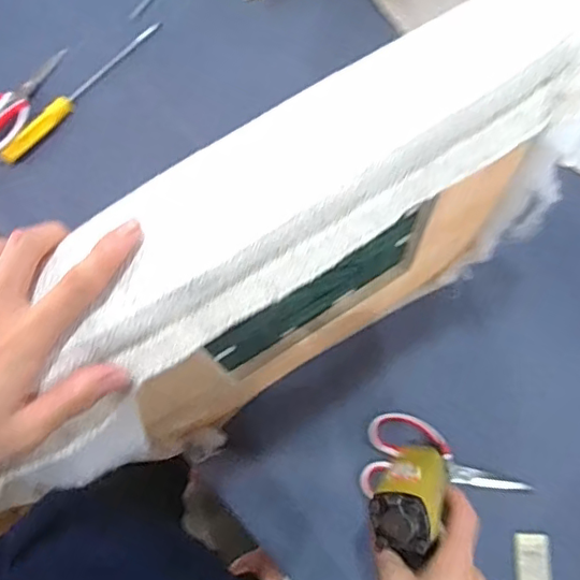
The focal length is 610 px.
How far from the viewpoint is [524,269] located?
79.6 cm

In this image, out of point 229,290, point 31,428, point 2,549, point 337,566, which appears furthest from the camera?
point 337,566

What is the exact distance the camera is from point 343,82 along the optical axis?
39.0 centimetres

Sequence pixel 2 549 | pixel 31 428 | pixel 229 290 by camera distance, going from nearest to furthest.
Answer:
pixel 31 428
pixel 229 290
pixel 2 549

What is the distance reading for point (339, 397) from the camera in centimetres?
77.3

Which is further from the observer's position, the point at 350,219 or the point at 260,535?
the point at 260,535

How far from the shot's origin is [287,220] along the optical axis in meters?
0.36

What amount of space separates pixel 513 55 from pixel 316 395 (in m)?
0.48

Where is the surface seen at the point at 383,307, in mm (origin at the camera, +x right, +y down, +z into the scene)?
(112, 19, 764)

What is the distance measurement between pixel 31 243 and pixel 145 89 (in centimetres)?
59.8

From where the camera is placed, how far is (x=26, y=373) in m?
0.32

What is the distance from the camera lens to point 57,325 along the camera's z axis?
1.081 feet

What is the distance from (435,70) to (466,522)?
358 millimetres

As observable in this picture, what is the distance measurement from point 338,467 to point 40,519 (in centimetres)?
34.8

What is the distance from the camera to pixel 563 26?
39.7cm

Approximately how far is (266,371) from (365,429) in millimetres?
157

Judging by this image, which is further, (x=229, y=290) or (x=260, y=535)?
(x=260, y=535)

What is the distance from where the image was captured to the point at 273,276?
391 mm

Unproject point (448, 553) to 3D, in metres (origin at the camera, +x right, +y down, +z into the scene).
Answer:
(0.124, 0.208, 0.508)

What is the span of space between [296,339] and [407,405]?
0.640 ft

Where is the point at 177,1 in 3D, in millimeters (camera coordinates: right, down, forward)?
(-172, -435, 886)

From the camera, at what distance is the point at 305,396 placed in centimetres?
77.0
